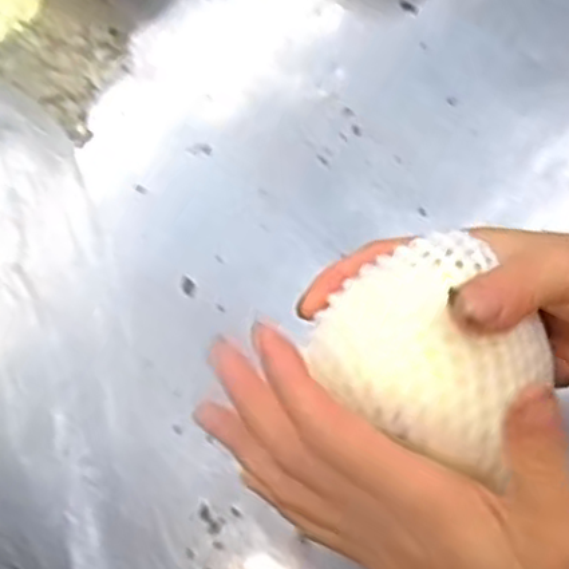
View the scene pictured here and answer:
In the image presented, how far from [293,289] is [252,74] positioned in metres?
0.149

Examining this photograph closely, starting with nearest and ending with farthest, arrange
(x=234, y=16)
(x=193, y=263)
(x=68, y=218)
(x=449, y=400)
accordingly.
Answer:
(x=449, y=400), (x=68, y=218), (x=193, y=263), (x=234, y=16)

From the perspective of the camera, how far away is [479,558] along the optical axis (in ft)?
0.928

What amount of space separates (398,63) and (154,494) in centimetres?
30.6

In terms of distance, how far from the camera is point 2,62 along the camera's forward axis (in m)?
0.580

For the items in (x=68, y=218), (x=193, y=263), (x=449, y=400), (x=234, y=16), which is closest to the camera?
(x=449, y=400)

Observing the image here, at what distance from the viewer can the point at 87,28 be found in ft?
1.927

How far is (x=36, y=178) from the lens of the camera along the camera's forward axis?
0.386m

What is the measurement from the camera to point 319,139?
0.563m

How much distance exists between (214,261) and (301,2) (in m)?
0.194

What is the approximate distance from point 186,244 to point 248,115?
94 mm

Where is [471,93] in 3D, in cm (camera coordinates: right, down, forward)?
(12.3, -12.6, 57.0)

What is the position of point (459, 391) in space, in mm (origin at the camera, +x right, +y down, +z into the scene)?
(57, 35, 289)

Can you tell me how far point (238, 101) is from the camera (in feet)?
1.878

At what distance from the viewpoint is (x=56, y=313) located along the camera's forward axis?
0.366 metres

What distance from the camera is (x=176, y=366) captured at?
0.523 meters

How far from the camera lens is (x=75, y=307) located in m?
0.371

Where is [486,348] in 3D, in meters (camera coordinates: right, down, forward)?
(0.068, 0.022, 0.296)

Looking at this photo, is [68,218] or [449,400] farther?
[68,218]

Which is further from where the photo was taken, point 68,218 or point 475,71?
point 475,71

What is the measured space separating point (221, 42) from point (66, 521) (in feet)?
1.132

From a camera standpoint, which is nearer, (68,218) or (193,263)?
(68,218)
